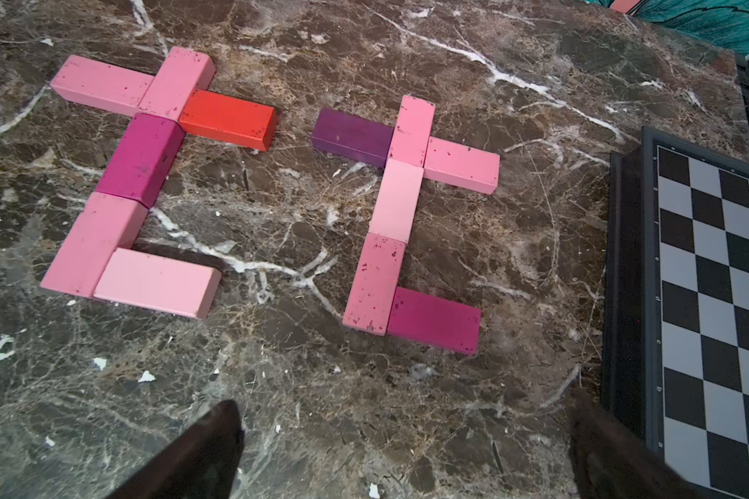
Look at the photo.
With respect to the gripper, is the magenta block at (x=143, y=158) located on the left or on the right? From what I can see, left.
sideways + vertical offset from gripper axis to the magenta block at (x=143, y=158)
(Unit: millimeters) The alignment correction needed for the magenta block at (x=143, y=158) in the gripper frame is 179 millimeters to the left and 28 millimeters up.
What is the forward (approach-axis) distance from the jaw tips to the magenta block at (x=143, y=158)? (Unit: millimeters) 155 millimeters.
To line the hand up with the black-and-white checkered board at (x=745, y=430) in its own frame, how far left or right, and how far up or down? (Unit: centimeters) Move 21.2 centimeters to the right and 10.7 centimeters down.
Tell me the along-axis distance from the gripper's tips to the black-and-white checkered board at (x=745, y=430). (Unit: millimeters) 69 millimeters or so.
